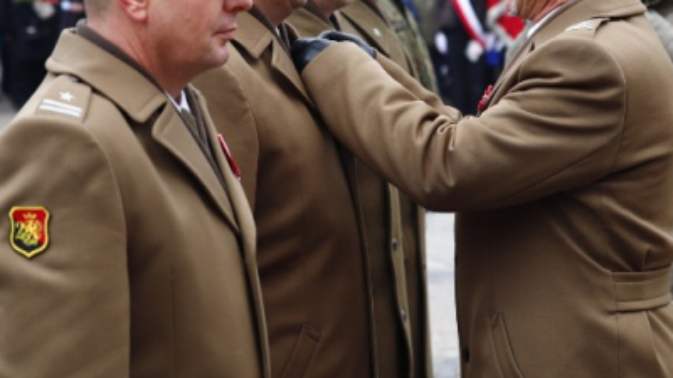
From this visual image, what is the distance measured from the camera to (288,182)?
346 centimetres

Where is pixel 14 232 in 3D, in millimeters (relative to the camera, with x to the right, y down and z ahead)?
(-493, 66, 2472)

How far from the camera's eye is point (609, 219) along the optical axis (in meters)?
3.40

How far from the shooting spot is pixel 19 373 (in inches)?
97.7

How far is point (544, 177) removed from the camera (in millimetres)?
3306

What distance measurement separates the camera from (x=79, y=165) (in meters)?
2.48

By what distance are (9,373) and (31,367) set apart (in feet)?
0.14

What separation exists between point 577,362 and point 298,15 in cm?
118

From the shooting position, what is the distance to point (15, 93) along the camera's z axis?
19933 mm

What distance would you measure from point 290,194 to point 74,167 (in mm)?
1035

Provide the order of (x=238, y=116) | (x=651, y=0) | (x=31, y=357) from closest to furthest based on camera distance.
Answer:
(x=31, y=357) < (x=238, y=116) < (x=651, y=0)

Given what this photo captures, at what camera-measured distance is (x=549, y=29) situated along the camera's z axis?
3.55 metres

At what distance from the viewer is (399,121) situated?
3.32 metres

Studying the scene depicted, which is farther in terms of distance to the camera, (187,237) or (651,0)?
(651,0)

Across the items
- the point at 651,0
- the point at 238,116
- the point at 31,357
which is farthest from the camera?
the point at 651,0

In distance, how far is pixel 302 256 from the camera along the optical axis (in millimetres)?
3511

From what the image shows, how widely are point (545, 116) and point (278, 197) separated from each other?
0.61 metres

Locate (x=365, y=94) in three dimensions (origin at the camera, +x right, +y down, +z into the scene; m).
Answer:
(0.06, -0.20, 3.37)

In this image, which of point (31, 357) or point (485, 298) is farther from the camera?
point (485, 298)

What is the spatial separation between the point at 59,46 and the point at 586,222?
125 centimetres

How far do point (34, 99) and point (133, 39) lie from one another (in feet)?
0.72

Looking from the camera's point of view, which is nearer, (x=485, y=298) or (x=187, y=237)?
(x=187, y=237)

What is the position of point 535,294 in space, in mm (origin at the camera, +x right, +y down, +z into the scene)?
(432, 230, 3453)
